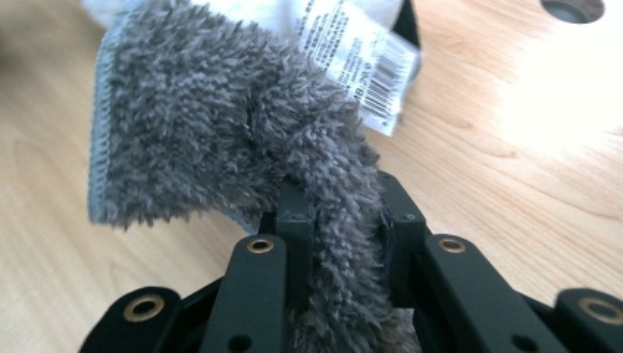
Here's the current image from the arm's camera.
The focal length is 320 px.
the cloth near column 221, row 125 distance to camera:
9.5 cm.
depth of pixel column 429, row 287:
6.8 cm.
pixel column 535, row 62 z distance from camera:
24.2 cm.
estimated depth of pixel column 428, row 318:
6.9 cm.
